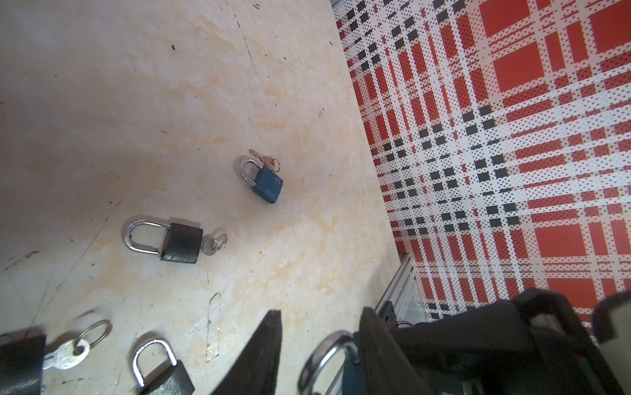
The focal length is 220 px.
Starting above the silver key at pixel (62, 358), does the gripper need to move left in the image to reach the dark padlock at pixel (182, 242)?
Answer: no
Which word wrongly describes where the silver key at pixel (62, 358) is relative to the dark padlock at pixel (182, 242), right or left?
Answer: right
